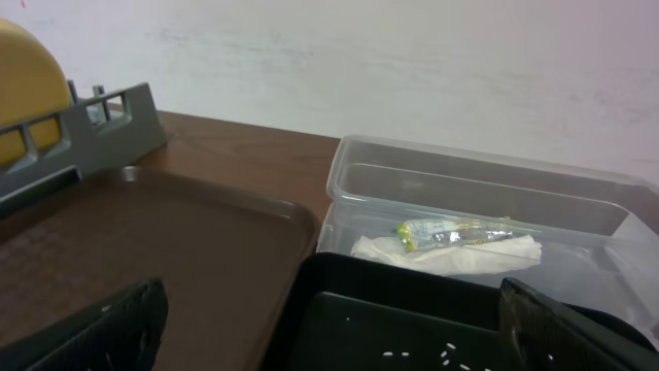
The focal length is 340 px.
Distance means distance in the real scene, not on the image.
Q1. What's the straight distance from pixel column 543, row 316 over to pixel column 106, row 316? No need to be exact. Use a full sentence.
A1. The estimated distance from pixel column 106, row 316 to pixel column 543, row 316 is 10 centimetres.

Q2. Estimate how far from the lens pixel column 304, row 108 is. No need to be exact. Use a full sentence.
A2. The distance between the camera and pixel column 304, row 108 comes out to 61 centimetres.

Q3. What is the depth value of pixel column 543, row 316? No need to be exact. Use a full sentence.
A3. The z-distance from the camera to pixel column 543, row 316 is 7 centimetres.

Q4. Please verify whether the lens is less than 64 centimetres from pixel column 419, row 280. Write 1 for yes and 0 for no.
A4. 1

